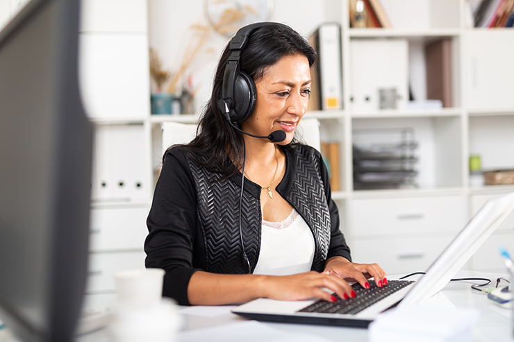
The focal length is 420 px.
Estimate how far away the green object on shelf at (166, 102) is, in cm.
228.3
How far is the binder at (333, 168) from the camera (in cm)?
237.3
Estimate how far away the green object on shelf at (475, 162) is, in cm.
243.4
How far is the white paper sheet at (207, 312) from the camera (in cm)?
77.9
